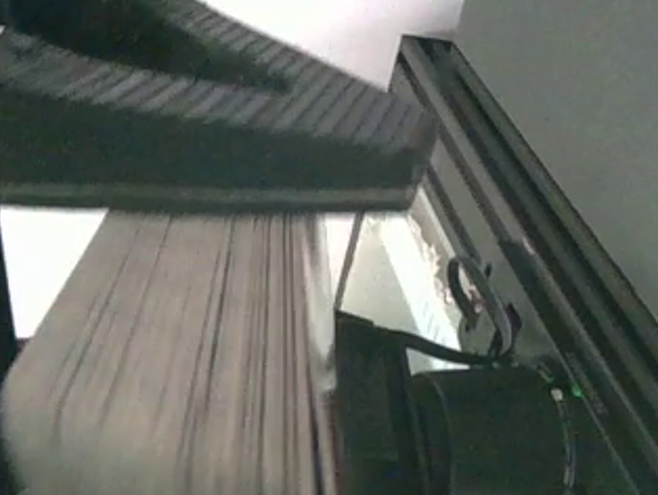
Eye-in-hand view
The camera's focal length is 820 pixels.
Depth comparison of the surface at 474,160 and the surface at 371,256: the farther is the surface at 371,256.
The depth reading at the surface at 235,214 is 7.3 cm.
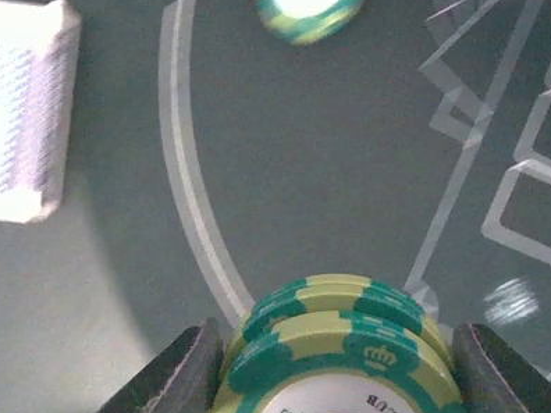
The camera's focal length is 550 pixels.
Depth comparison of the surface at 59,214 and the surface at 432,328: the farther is the surface at 59,214.
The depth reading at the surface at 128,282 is 25.8 cm.
